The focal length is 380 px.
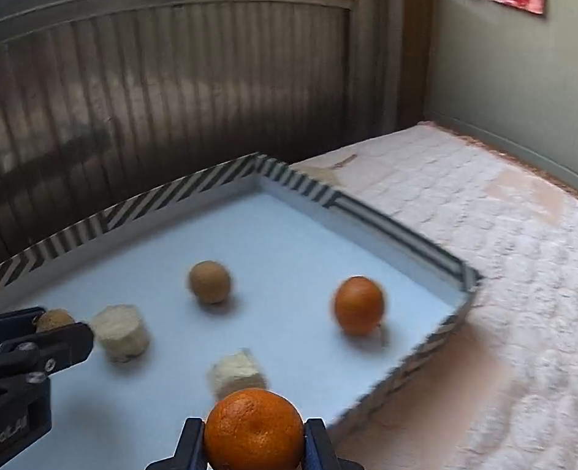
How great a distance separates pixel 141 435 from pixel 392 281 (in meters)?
0.19

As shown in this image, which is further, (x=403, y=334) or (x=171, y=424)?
(x=403, y=334)

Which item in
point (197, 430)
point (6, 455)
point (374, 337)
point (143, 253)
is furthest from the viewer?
point (143, 253)

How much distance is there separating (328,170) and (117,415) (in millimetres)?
324

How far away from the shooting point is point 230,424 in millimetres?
97

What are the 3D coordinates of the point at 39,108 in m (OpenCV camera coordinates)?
(-0.227, -0.139, 0.293)

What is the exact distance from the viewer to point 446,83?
723 mm

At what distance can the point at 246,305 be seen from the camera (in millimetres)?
227

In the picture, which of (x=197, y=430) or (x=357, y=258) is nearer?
(x=197, y=430)

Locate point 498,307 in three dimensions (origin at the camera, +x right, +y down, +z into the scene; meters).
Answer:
(0.152, 0.042, 0.240)

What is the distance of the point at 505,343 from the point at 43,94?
0.43 m

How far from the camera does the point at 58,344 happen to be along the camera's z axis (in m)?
0.13

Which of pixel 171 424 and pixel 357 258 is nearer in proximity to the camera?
pixel 171 424

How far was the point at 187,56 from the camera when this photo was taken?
399mm

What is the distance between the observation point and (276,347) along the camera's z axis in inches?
7.88

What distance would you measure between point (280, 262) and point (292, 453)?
174 mm

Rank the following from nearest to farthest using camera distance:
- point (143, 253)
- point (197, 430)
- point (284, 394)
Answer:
point (197, 430)
point (284, 394)
point (143, 253)

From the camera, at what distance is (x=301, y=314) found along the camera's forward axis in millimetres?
222

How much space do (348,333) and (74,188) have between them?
12.45 inches

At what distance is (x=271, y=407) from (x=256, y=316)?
0.389 feet

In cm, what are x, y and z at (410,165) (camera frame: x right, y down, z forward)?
(14.7, -9.0, 44.2)

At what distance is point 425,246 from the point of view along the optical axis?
238 millimetres

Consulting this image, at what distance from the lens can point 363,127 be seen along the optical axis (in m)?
0.71
